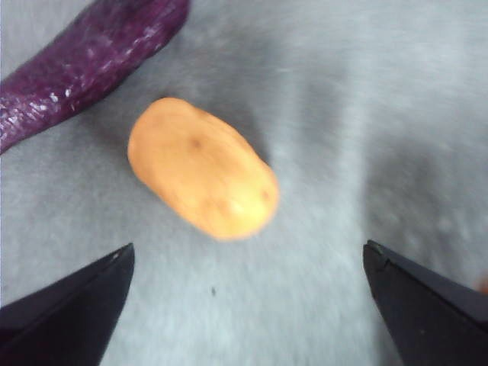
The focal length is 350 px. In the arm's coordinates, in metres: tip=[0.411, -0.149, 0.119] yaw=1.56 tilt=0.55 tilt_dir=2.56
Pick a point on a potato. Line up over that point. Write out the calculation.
Potato: at (202, 167)
Spot straight below the gripper: (200, 238)
Gap right in the image ≈ -0.009 m
Gap up in the image ≈ 0.041 m
Image right, in the arm's axes = (cos(yaw), sin(yaw)) = (cos(1.56), sin(1.56)) = (0.011, 1.000)
Image up, in the arm's axes = (-sin(yaw), cos(yaw)) = (-1.000, 0.011)
Move = gap right · image right + gap up · image up = -0.009 · (0.011, 1.000) + 0.041 · (-1.000, 0.011) = (-0.041, -0.009) m
New position = tip + move = (0.411, -0.149) + (-0.041, -0.009) = (0.370, -0.158) m
Length of the move = √((-0.041)² + (-0.009)²) = 0.042 m
Lined up before moving (within 0.02 m)? 0.042 ≥ 0.02, so no
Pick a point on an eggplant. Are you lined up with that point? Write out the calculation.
Eggplant: at (85, 65)
Spot straight below the gripper: (200, 238)
Gap right in the image ≈ -0.071 m
Gap up in the image ≈ 0.099 m
Image right, in the arm's axes = (cos(yaw), sin(yaw)) = (cos(1.56), sin(1.56)) = (0.011, 1.000)
Image up, in the arm's axes = (-sin(yaw), cos(yaw)) = (-1.000, 0.011)
Move = gap right · image right + gap up · image up = -0.071 · (0.011, 1.000) + 0.099 · (-1.000, 0.011) = (-0.100, -0.070) m
New position = tip + move = (0.411, -0.149) + (-0.100, -0.070) = (0.311, -0.219) m
Length of the move = √((-0.100)² + (-0.070)²) = 0.122 m
Lined up (within 0.02 m)? 0.122 ≥ 0.02, so no
